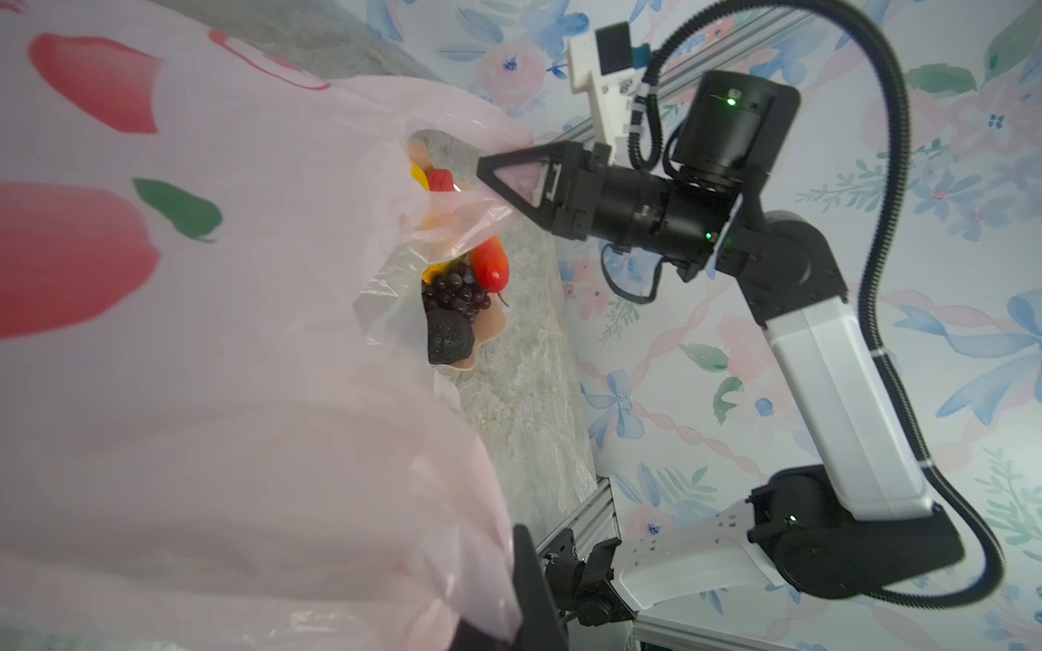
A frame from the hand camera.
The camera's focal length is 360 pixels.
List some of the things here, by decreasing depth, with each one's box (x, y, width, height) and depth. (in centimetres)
beige bowl: [450, 298, 57, 73]; 50.1 cm
red tomato: [471, 237, 39, 56]; 44.8 cm
dark grape bunch: [422, 262, 70, 63]; 44.1 cm
black lump: [427, 309, 48, 55]; 37.5 cm

